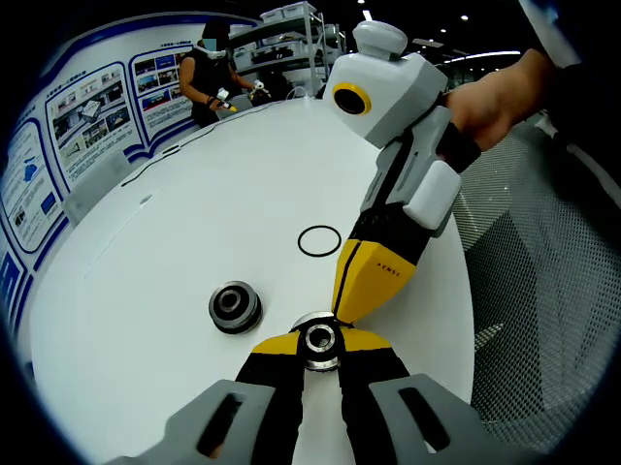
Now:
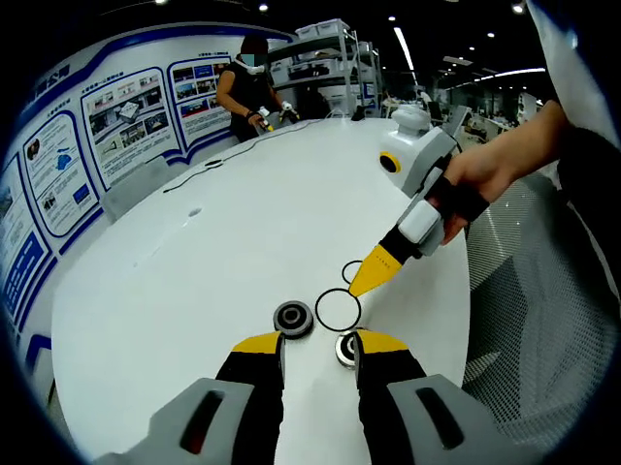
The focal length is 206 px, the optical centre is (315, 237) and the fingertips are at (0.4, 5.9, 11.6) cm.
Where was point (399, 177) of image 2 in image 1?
[366, 120]
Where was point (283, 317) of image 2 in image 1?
[220, 303]
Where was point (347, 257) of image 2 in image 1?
[306, 224]
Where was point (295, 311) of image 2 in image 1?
[234, 295]
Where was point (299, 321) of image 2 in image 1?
[239, 307]
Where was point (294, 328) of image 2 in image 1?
[234, 319]
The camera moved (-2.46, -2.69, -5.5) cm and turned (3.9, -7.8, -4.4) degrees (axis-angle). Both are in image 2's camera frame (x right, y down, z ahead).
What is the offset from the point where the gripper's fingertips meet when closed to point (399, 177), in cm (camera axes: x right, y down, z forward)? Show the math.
In image 1: (366, 120)
Lens distortion: too large to triangulate
Depth ≈ 20.0 cm
Right of the camera ≈ 8.9 cm
Down from the camera ≈ -6.4 cm
Offset = (right, down, depth) − fingertips = (8.9, -6.4, 20.0) − (0.4, 5.9, 11.6) = (8.5, -12.3, 8.4) cm
Between the fingers? no
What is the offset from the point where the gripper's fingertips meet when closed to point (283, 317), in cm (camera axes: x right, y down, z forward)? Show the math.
In image 1: (220, 303)
Lens distortion: too large to triangulate
Depth ≈ 20.3 cm
Right of the camera ≈ -3.4 cm
Down from the camera ≈ 8.4 cm
Offset = (right, down, depth) − fingertips = (-3.4, 8.4, 20.3) − (0.4, 5.9, 11.6) = (-3.8, 2.5, 8.7) cm
Between the fingers? no
